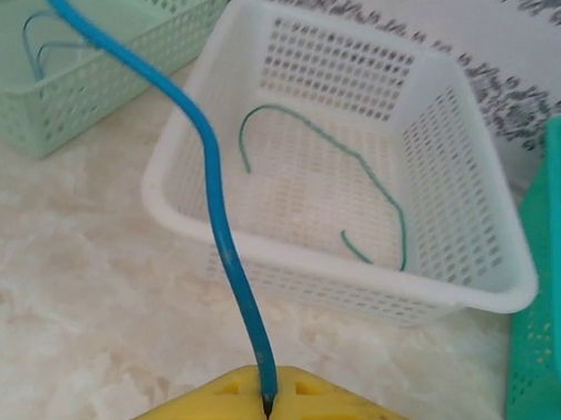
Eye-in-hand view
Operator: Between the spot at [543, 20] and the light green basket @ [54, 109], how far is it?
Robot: Around 491 mm, point to point.
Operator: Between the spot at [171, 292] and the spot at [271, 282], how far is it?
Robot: Around 80 mm, point to point.
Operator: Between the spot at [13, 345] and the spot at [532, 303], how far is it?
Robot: Around 369 mm, point to point.
